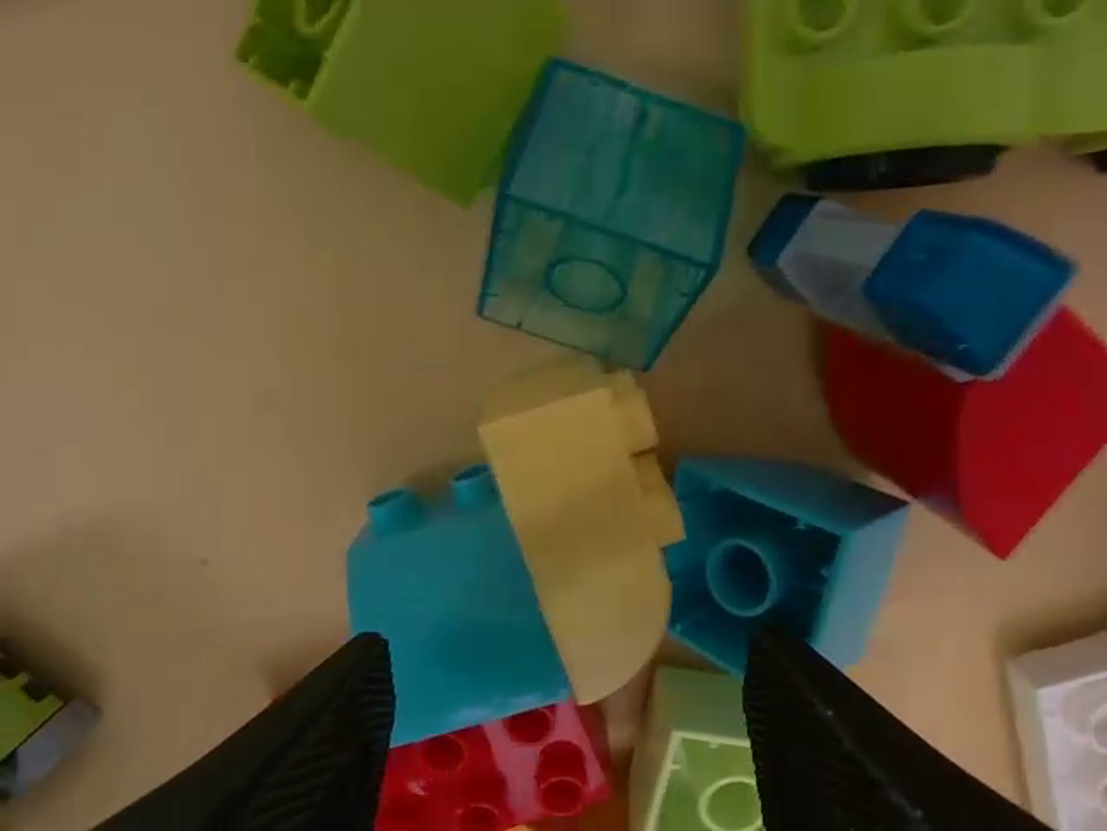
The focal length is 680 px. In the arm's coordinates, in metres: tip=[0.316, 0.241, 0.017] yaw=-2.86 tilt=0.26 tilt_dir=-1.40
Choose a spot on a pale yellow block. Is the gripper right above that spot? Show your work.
Pale yellow block: pixel (583, 528)
Where the gripper would land: (569, 632)
Error right in the image ≈ 0.003 m
Error up in the image ≈ 0.016 m
Image right, in the arm's axes = (cos(yaw), sin(yaw)) = (cos(-2.86), sin(-2.86)) = (-0.961, -0.278)
Image up, in the arm's axes = (-sin(yaw), cos(yaw)) = (0.278, -0.961)
Move = error right × image right + error up × image up = 0.003 × (-0.961, -0.278) + 0.016 × (0.278, -0.961) = (0.002, -0.016) m
Target = tip + move = (0.316, 0.241) + (0.002, -0.016) = (0.318, 0.225) m
Distance to move = √(0.002² + (-0.016)²) = 0.016 m
Lined up (within 0.02 m)? 0.016 < 0.02, so yes
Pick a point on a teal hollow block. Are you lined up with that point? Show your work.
Teal hollow block: pixel (779, 554)
Where the gripper would land: (569, 632)
Error right in the image ≈ 0.036 m
Error up in the image ≈ 0.007 m
Image right, in the arm's axes = (cos(yaw), sin(yaw)) = (cos(-2.86), sin(-2.86)) = (-0.961, -0.278)
Image up, in the arm's axes = (-sin(yaw), cos(yaw)) = (0.278, -0.961)
Move = error right × image right + error up × image up = 0.036 × (-0.961, -0.278) + 0.007 × (0.278, -0.961) = (-0.033, -0.017) m
Target = tip + move = (0.316, 0.241) + (-0.033, -0.017) = (0.283, 0.224) m
Distance to move = √((-0.033)² + (-0.017)²) = 0.037 m
Lined up (within 0.02 m)? 0.037 ≥ 0.02, so no
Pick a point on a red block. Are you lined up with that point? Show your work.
Red block: pixel (486, 769)
Where the gripper would land: (569, 632)
Error right in the image ≈ -0.015 m
Error up in the image ≈ -0.033 m
Image right, in the arm's axes = (cos(yaw), sin(yaw)) = (cos(-2.86), sin(-2.86)) = (-0.961, -0.278)
Image up, in the arm's axes = (-sin(yaw), cos(yaw)) = (0.278, -0.961)
Move = error right × image right + error up × image up = -0.015 × (-0.961, -0.278) + (-0.033) × (0.278, -0.961) = (0.005, 0.036) m
Target = tip + move = (0.316, 0.241) + (0.005, 0.036) = (0.321, 0.277) m
Distance to move = √(0.005² + 0.036²) = 0.036 m
Lined up (within 0.02 m)? 0.036 ≥ 0.02, so no
